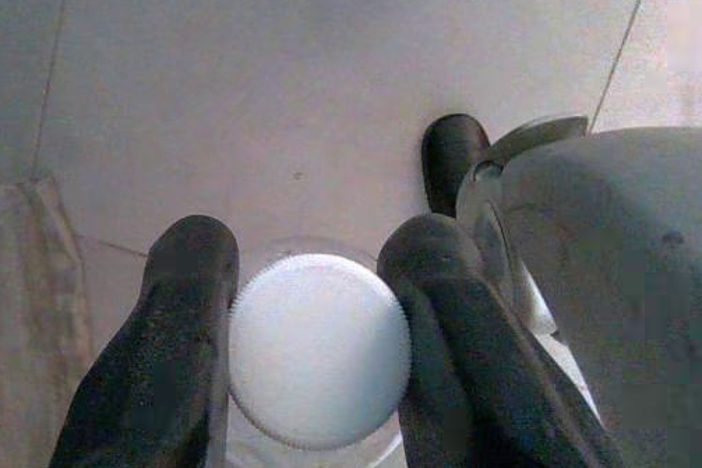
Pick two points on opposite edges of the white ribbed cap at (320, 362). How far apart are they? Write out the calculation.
Physical span ≈ 2.8 cm
Edge pixels: (320, 253), (320, 450)
Span in pixels = 450 - 253 = 197 px
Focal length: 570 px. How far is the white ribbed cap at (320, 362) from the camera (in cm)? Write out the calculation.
Distance = focal length · physical span / span in pixels = 570 · 2.8 / 197 = 8.1 cm
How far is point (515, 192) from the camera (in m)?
0.250
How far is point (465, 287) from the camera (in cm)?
7.9
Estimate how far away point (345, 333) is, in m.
0.080
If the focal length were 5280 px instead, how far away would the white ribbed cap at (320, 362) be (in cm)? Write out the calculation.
Distance = focal length · physical span / span in pixels = 5280 · 2.8 / 197 = 75.0 cm
